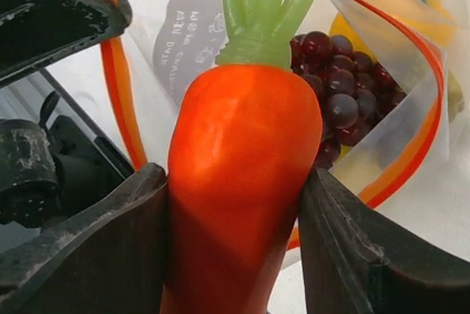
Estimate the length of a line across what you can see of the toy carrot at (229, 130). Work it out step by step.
Physical size: about 3.8 cm
Edge pixels: (179, 118), (315, 153)
Size in the image = sqrt((315 - 179)^2 + (153 - 118)^2) = 140 px
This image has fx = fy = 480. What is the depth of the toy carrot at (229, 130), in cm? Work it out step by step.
Depth = focal length * physical size / size in the image = 480 * 3.8 / 140 = 13.0 cm
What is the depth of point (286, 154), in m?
0.122
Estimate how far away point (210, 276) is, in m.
0.122
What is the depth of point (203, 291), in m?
0.122
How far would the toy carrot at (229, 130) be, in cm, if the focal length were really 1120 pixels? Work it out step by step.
Depth = focal length * physical size / size in the image = 1120 * 3.8 / 140 = 30.4 cm
